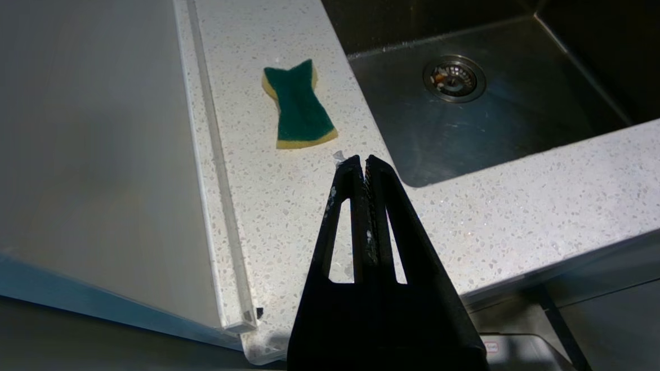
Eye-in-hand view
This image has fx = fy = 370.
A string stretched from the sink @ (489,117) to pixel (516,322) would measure 69.5 centimetres.
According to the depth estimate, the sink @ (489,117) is 65.2 centimetres from the camera.
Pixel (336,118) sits 38.4 centimetres from the camera.
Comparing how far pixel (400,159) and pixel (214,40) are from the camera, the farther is pixel (400,159).
